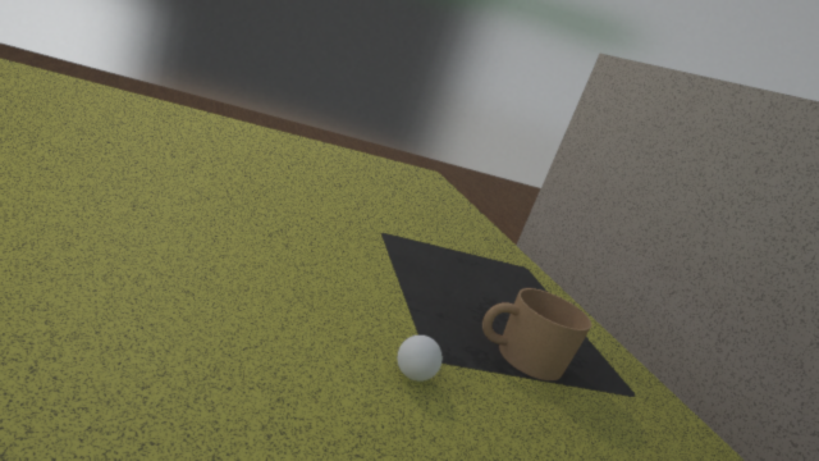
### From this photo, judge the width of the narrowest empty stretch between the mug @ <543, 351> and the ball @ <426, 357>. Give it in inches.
3.4 in.

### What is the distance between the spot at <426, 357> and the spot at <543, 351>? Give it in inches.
5.8 in.

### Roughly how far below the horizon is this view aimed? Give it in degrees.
18°.

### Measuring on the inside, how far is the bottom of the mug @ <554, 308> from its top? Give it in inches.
2.3 in.

